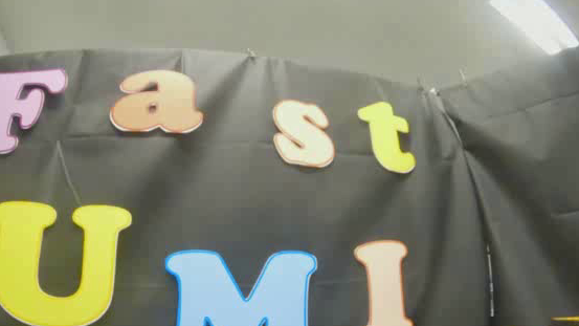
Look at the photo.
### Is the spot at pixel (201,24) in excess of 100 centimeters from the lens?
Yep.

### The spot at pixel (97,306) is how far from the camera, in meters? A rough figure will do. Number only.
0.57

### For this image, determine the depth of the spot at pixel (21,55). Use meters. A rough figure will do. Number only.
0.86

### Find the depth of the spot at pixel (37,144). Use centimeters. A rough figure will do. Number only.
72

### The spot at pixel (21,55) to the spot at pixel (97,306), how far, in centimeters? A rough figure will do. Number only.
103

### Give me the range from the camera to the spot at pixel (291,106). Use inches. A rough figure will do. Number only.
42

